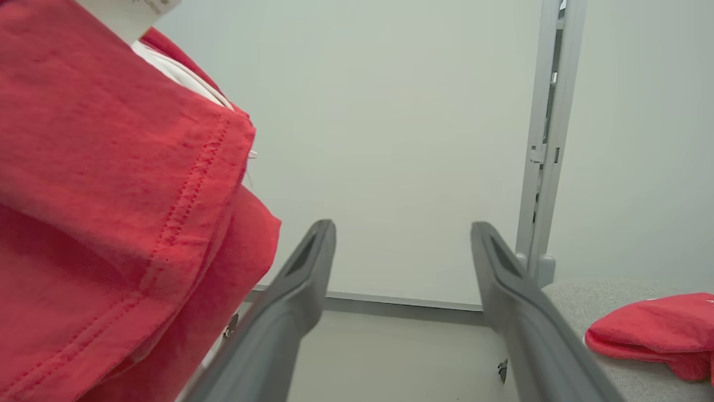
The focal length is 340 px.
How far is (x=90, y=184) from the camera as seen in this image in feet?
0.43

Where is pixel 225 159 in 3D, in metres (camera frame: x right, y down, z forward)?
(-0.058, -0.018, 0.157)

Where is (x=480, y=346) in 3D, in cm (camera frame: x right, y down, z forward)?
(31.0, 36.5, 82.5)

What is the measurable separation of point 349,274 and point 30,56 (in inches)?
34.11

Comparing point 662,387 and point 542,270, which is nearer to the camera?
point 662,387

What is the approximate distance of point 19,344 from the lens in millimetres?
117

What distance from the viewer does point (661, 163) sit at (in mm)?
659

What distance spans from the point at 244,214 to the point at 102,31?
0.09 metres

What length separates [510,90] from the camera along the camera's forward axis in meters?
0.70

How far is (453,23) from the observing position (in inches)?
27.41

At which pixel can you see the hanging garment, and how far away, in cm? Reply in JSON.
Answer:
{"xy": [76, 211], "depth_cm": 12.6}

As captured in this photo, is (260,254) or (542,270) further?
(542,270)

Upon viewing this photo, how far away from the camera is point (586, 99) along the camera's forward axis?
26.43 inches

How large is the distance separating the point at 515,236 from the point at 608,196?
8.67 inches

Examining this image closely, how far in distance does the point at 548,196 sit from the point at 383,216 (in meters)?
0.39

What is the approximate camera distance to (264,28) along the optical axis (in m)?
0.80

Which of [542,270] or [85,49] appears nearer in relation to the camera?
[85,49]

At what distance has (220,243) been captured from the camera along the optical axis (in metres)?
0.16
